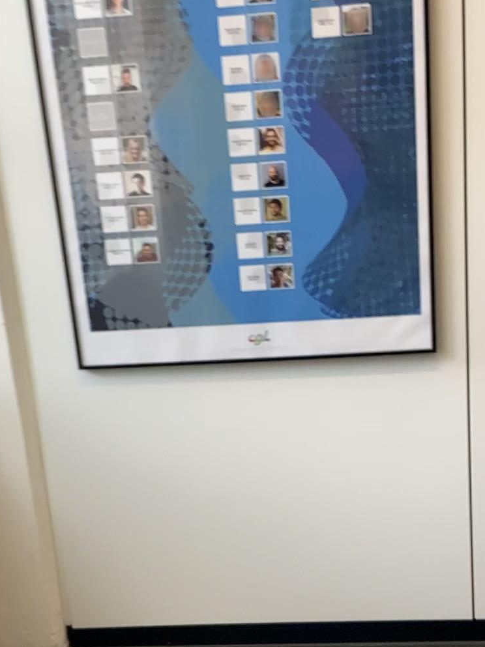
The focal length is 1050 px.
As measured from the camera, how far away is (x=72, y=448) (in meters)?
2.79

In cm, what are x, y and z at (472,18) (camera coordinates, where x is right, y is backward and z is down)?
(52, -240, -69)

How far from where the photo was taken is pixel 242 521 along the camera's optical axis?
2791 mm

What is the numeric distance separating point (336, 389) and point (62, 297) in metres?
0.74

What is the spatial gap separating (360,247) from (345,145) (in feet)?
0.81

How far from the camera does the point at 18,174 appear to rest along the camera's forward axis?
260cm

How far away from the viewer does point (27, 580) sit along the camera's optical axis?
9.46ft

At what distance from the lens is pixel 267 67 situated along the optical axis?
246 centimetres

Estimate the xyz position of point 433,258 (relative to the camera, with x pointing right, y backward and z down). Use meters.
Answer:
(0.46, -2.54, -0.16)

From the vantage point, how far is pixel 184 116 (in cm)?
251

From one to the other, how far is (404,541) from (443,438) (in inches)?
12.2

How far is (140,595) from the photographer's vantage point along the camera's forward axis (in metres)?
2.88

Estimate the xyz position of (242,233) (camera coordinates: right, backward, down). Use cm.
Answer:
(0, -256, -22)

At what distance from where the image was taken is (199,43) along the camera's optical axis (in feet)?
8.07

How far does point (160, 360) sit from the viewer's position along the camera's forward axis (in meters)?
2.69
